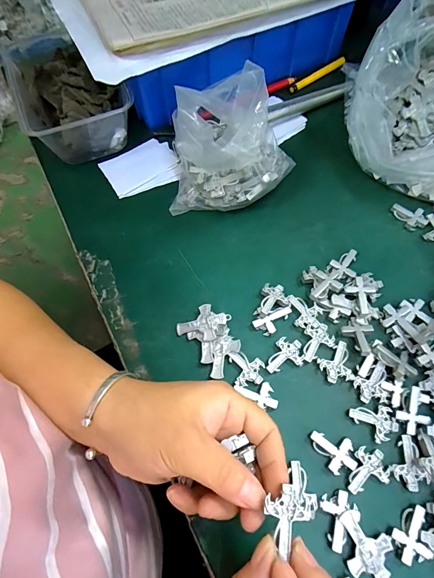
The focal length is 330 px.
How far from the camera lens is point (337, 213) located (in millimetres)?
335

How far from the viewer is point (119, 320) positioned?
0.295 m

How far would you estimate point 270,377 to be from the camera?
0.269m

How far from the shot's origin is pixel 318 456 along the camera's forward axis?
24.5 cm

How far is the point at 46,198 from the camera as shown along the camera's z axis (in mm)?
1325

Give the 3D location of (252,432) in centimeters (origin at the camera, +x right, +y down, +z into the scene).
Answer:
(2.2, 8.8, 20.6)

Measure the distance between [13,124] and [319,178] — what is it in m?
1.813

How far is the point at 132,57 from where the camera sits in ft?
1.027

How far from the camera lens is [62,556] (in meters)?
0.191

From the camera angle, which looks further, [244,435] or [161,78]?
[161,78]

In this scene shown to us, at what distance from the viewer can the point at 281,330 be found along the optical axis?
286mm

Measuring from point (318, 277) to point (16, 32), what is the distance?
2.571 metres

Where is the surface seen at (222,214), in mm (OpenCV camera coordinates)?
(6, -76, 341)

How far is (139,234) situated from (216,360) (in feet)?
0.494

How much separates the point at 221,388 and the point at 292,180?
24.3 cm

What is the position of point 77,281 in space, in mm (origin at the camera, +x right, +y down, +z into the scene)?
(-491, -28, 1175)

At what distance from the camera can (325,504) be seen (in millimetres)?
229

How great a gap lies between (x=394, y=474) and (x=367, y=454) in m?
0.021

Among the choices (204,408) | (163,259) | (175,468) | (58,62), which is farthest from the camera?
(58,62)

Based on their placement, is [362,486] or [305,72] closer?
[362,486]

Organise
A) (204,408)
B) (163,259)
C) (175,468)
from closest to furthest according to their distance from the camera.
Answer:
(175,468) → (204,408) → (163,259)

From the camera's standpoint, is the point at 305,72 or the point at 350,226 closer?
the point at 350,226

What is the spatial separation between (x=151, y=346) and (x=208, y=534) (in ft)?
0.458
